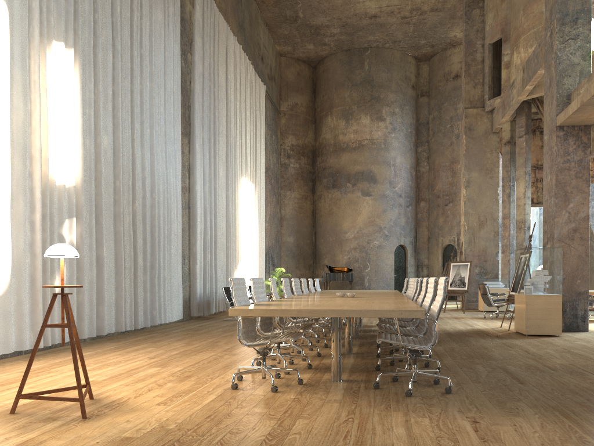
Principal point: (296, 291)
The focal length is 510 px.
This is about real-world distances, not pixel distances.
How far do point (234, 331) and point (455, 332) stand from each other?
4.19 metres

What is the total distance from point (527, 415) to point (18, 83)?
22.8 ft

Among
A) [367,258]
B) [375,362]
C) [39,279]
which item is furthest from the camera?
[367,258]

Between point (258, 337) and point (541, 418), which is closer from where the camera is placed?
point (541, 418)

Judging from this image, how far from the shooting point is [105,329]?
8495mm

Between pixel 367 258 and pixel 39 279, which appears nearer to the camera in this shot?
pixel 39 279

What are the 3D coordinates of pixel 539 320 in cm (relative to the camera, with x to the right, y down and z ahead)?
(420, 50, 883)

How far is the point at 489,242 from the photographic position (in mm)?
16423

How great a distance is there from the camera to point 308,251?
993 inches

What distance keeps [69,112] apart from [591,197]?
1458 cm

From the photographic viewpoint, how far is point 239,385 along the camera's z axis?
15.9 feet

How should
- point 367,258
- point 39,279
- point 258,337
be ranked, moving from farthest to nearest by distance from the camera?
point 367,258
point 39,279
point 258,337

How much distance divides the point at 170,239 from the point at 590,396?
352 inches

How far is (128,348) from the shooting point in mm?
7510

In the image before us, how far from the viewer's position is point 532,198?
1829 centimetres

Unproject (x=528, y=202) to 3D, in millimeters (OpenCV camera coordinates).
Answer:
(7030, -2716, 15464)

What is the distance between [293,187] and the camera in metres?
24.5

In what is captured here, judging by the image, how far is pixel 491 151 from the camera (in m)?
16.3

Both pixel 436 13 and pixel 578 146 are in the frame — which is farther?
pixel 436 13

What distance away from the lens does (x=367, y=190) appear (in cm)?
2340

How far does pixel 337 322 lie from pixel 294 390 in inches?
32.3

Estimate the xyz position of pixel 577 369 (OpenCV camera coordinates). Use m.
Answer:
(3.09, 0.85, 5.62)

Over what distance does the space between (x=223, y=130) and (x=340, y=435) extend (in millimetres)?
13185
